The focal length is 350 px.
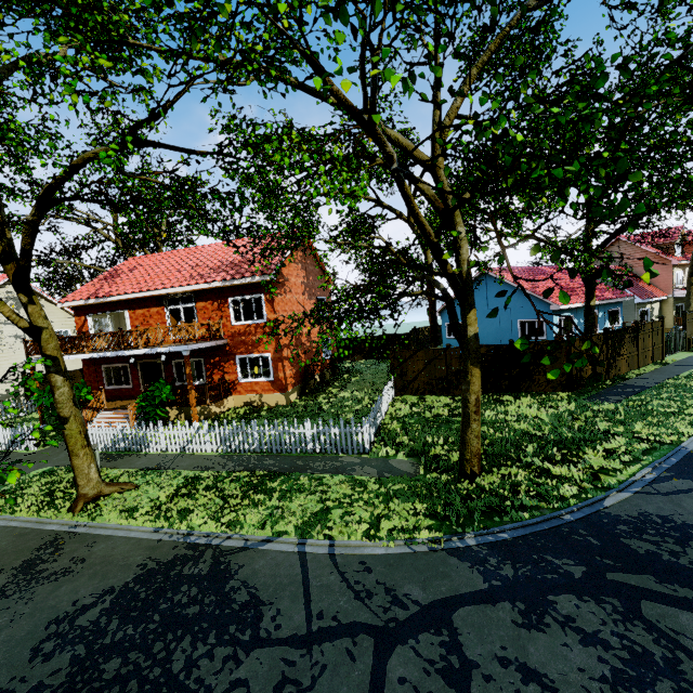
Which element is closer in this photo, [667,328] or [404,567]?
[404,567]

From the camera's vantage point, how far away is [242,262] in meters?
18.5

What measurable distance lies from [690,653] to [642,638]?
1.52ft

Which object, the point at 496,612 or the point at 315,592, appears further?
the point at 315,592

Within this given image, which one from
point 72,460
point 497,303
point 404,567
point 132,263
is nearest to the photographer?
point 404,567

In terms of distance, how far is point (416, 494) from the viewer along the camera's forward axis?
28.3 ft

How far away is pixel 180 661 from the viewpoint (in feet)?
16.3

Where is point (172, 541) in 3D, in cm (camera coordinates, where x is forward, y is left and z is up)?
(783, 393, -442)

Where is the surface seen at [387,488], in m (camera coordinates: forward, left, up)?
(9.12, -1.07, -3.75)

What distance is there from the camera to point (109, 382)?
22438 mm

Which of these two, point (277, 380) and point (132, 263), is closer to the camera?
point (277, 380)

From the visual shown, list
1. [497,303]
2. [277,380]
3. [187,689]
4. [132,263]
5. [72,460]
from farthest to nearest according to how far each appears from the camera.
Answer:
1. [497,303]
2. [132,263]
3. [277,380]
4. [72,460]
5. [187,689]

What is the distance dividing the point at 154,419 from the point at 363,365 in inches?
653

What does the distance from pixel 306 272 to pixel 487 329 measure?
15139 millimetres

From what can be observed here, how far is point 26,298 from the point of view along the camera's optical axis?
9.27 m

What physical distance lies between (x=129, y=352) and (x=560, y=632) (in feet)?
58.1

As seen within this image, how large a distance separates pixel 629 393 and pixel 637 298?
19.8 metres

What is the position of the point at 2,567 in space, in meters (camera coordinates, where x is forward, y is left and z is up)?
(7.45, 7.39, -4.76)

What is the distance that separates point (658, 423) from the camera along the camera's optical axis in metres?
11.5

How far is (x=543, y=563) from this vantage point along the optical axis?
6109 millimetres

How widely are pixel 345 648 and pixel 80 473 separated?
353 inches

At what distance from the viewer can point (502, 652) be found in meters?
4.63

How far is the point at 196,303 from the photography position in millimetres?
18422
